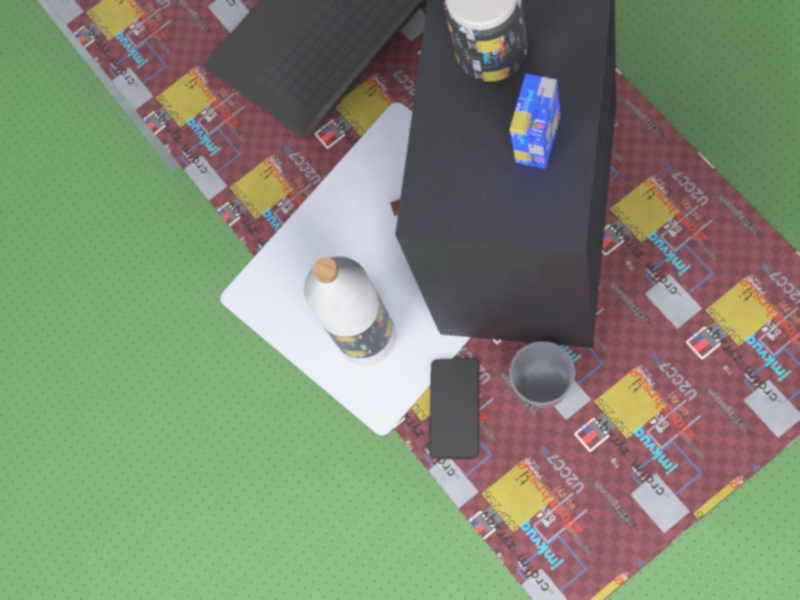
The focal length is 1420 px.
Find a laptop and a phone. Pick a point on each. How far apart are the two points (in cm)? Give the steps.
Laptop: at (306, 54), depth ≈ 222.3 cm
Phone: at (454, 408), depth ≈ 202.0 cm
Difference in the image plane ≈ 58.2 cm
Depth difference = 222.3 − 202.0 = 20.3 cm
Straight-line distance = √(difference in the image plane² + depth difference²) = √(58.2² + 20.3²) = 61.6 cm
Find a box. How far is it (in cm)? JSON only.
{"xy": [535, 120], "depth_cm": 159.0}
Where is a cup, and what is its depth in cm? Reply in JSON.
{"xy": [542, 374], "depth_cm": 202.1}
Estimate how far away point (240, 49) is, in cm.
224.4
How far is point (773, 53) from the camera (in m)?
2.97
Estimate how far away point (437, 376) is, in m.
2.04
